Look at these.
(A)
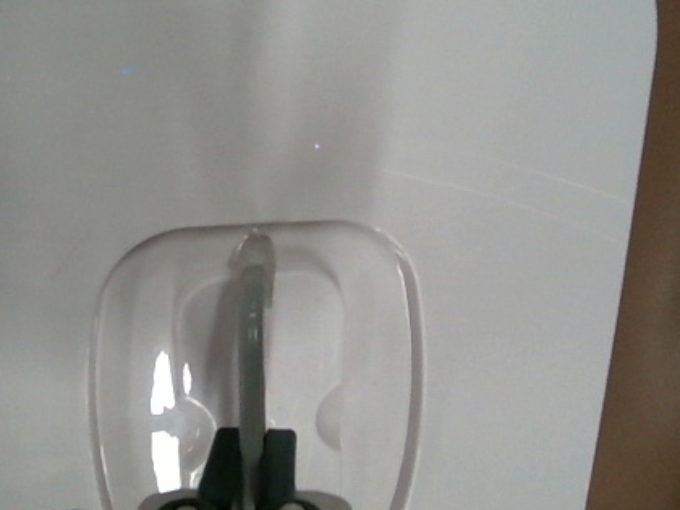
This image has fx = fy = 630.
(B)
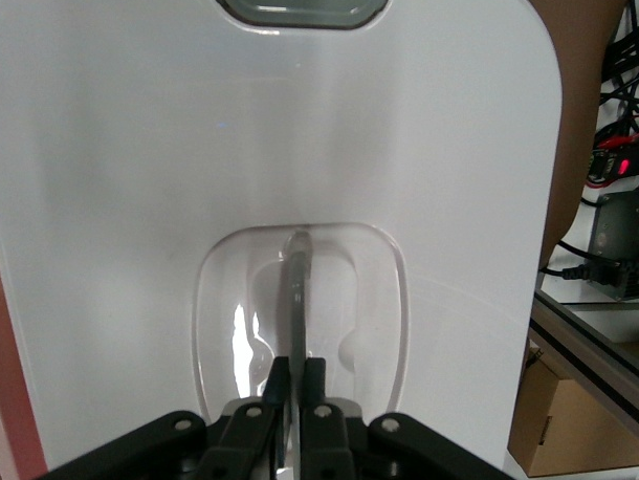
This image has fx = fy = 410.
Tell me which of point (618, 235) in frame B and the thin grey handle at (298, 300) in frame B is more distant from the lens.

point (618, 235) in frame B

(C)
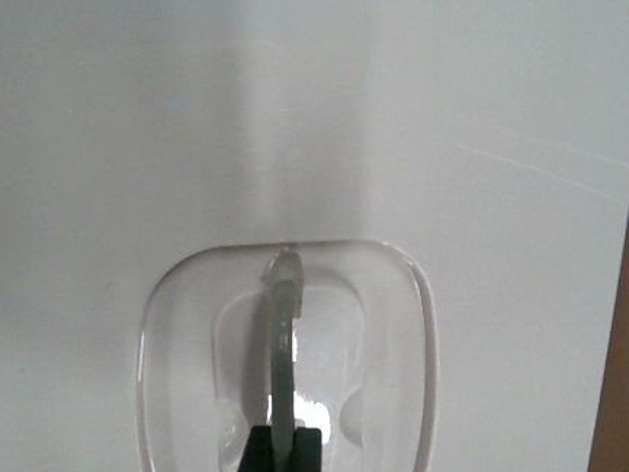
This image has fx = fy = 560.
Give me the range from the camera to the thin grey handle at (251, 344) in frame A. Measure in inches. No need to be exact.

6

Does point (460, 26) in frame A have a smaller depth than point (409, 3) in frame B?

no

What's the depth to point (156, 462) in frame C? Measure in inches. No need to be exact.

7

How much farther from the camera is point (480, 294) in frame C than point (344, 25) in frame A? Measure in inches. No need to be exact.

2

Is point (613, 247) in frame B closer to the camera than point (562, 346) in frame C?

no

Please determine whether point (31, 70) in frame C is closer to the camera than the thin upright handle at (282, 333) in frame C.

no

